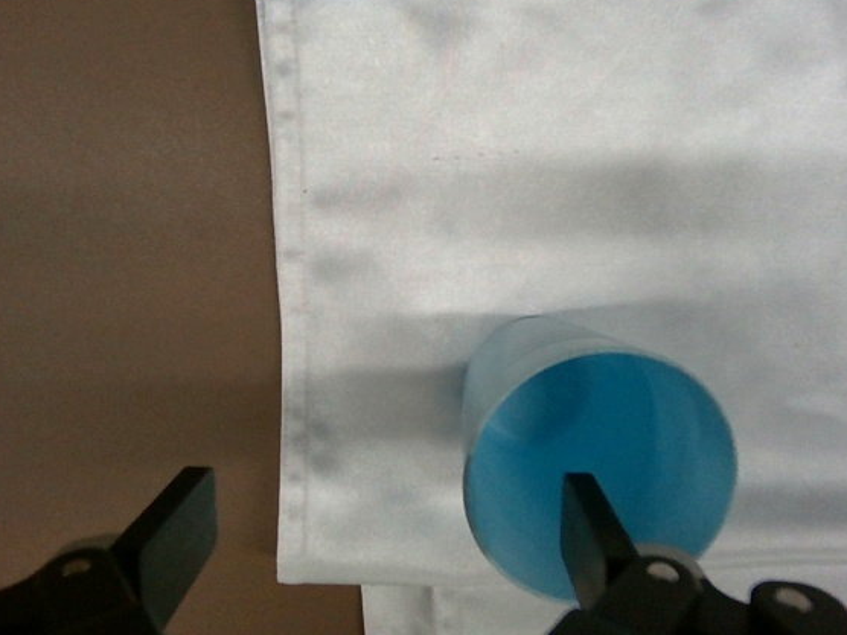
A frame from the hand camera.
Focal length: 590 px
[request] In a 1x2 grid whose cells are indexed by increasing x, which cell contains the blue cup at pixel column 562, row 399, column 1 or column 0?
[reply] column 1
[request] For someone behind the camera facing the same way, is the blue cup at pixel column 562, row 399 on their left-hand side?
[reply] no
